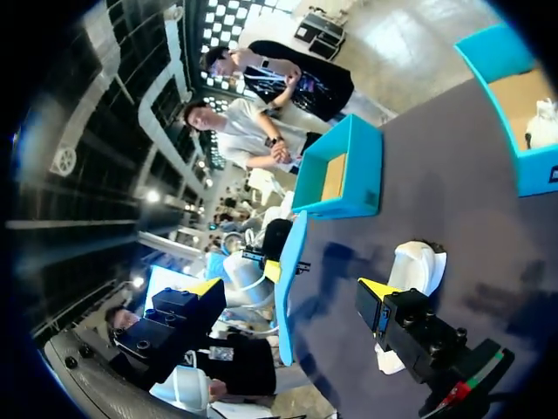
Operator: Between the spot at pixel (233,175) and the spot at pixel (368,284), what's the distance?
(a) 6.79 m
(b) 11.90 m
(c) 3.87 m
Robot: a
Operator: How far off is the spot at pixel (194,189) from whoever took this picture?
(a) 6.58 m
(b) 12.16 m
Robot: a
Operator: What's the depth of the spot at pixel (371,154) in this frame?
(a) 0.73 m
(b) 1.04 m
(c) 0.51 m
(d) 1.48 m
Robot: c
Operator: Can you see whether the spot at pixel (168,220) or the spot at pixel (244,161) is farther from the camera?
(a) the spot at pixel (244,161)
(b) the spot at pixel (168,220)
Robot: b
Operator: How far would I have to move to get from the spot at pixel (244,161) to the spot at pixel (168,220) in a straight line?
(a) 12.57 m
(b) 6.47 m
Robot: b
